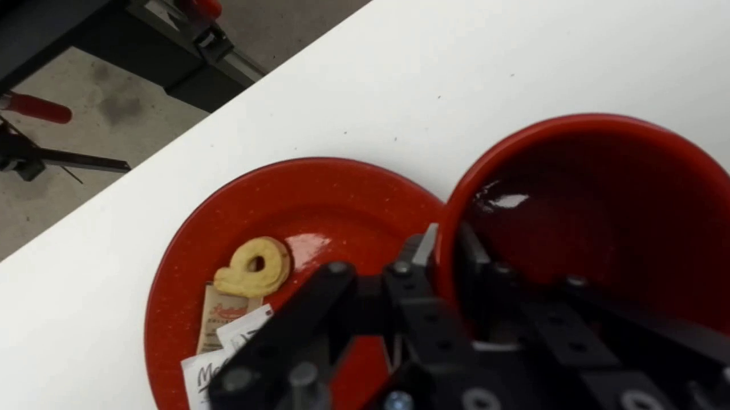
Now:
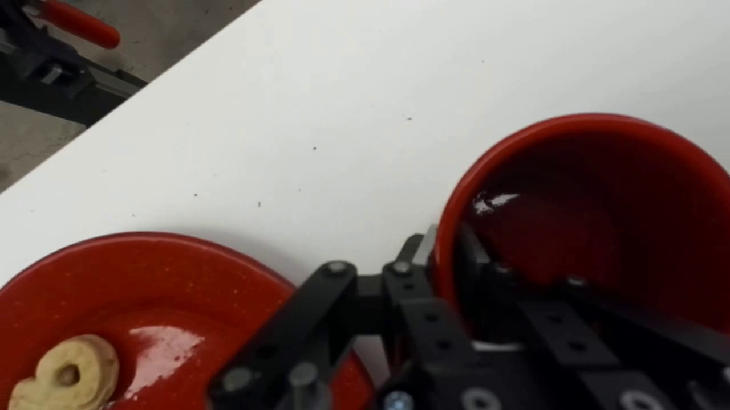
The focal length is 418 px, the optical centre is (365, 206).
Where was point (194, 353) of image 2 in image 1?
[346, 249]
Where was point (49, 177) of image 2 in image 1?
[226, 120]
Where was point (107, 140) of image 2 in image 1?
[272, 91]
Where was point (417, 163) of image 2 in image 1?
[516, 108]
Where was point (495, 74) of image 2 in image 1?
[577, 41]
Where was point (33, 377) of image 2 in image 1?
[227, 266]
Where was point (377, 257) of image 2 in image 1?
hidden
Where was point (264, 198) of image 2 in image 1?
[399, 134]
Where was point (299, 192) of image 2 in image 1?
[425, 129]
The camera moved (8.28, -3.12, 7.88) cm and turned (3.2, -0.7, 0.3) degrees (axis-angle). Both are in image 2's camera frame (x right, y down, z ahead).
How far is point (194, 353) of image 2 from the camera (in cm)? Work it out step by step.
In image 1: (346, 249)
Lens distortion: small
With the camera's turn undone = (346, 249) rotated by (-3.2, 0.7, -0.3) degrees = (351, 273)
Parallax in x = 351 − 194 = 157 px
Pixels from centre = 351 − 365 = -14 px
Depth = (focal length × move right − pixels from centre × move ahead) / parallax = (418 × 8.28 − (-14) × 7.88) / 157 = (3461.04 − (-110.32)) / 157 = 3571.36 / 157 = 22.7 cm
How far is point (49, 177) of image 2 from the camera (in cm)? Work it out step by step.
In image 1: (226, 120)
Lens distortion: small
With the camera's turn undone = (226, 120) rotated by (-3.2, 0.7, -0.3) degrees = (233, 145)
Parallax in x = 233 − 49 = 184 px
Pixels from centre = 233 − 365 = -132 px
Depth = (focal length × move right − pixels from centre × move ahead) / parallax = (418 × 8.28 − (-132) × 7.88) / 184 = (3461.04 − (-1040.16)) / 184 = 4501.2 / 184 = 24.5 cm
